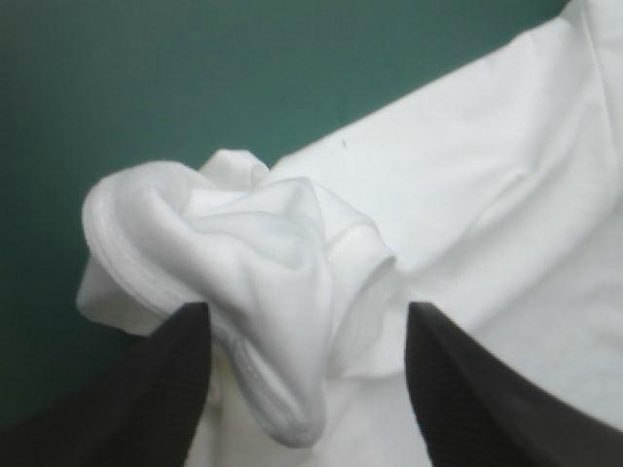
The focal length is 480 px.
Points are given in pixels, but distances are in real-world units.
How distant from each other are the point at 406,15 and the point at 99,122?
0.21 meters

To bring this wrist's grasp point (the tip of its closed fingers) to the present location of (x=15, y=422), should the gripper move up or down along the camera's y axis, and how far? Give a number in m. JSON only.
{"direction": "down", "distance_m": 0.065}

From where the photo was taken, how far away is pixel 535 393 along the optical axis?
0.08m

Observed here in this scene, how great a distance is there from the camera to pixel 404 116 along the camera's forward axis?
29.9cm

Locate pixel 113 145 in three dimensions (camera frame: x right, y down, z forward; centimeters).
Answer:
(-10.6, -3.5, 26.6)

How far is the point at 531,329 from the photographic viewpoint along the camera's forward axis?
0.27 meters

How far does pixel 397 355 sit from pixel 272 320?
129mm

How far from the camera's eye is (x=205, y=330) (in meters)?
0.11

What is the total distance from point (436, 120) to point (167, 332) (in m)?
0.24

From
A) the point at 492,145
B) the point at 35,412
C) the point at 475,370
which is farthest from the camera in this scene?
the point at 492,145

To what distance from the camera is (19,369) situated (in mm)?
227

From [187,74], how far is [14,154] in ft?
0.34

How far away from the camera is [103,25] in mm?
287

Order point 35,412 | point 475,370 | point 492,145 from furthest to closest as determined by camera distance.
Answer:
point 492,145 > point 35,412 > point 475,370

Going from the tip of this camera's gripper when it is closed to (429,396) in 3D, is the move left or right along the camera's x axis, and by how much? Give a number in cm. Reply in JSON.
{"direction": "right", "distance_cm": 2.4}

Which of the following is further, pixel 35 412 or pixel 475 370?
pixel 35 412

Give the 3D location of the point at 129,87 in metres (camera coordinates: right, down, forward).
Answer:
(-0.102, -0.070, 0.278)

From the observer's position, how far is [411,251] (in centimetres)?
26.4

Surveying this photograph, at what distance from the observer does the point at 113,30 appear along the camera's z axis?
287 mm

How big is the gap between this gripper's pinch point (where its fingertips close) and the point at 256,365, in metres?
0.03

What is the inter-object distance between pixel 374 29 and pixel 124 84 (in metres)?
0.16

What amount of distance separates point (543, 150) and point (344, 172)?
130mm

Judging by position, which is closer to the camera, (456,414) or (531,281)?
(456,414)

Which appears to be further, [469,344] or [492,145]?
[492,145]

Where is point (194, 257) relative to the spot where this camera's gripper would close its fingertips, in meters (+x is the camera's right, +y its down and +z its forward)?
(-0.034, -0.018, 0.018)

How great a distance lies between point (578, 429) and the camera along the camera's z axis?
67 millimetres

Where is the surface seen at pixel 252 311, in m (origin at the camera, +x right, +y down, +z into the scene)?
(-0.016, 0.030, 0.139)
